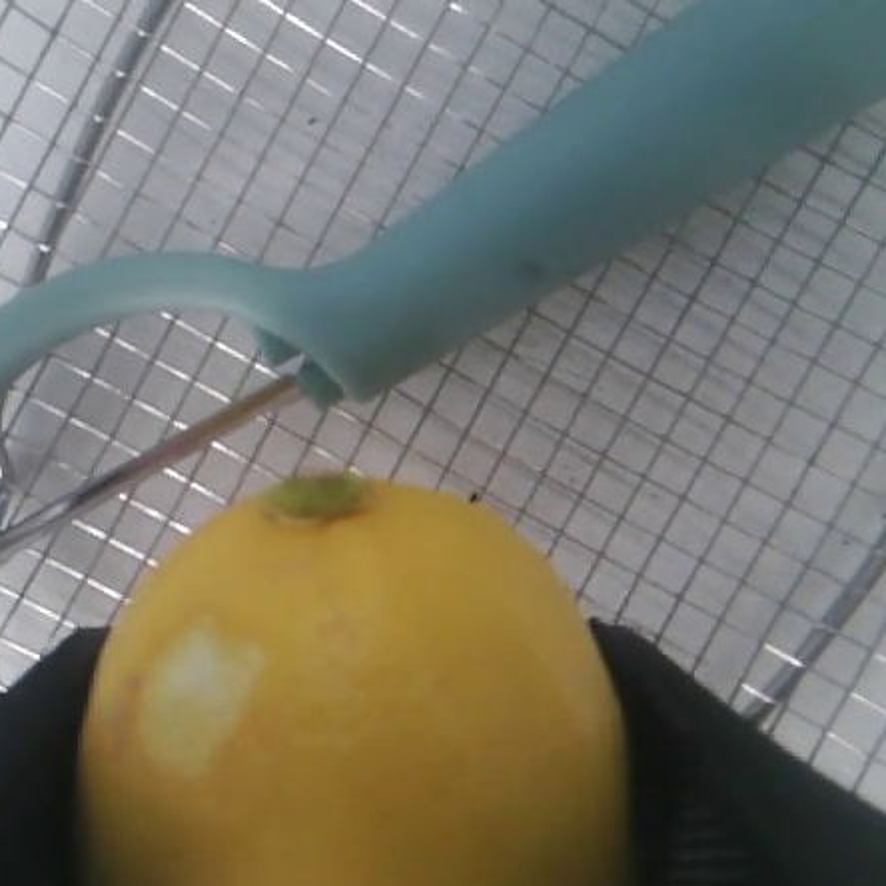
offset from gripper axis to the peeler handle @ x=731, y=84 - right 0.050 m, up 0.069 m
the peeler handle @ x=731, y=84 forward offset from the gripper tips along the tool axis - 0.039 m
